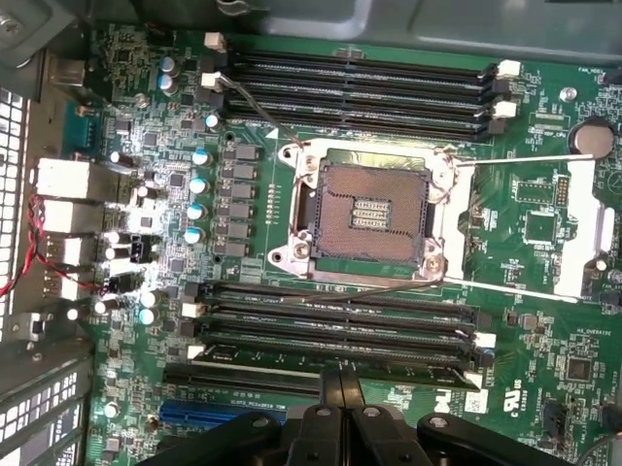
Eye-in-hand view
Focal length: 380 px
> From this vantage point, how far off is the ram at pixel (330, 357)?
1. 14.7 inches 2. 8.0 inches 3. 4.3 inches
2
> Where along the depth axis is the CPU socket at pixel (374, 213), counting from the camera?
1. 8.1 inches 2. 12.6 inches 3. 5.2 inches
1
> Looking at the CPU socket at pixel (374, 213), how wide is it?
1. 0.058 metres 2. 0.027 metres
1
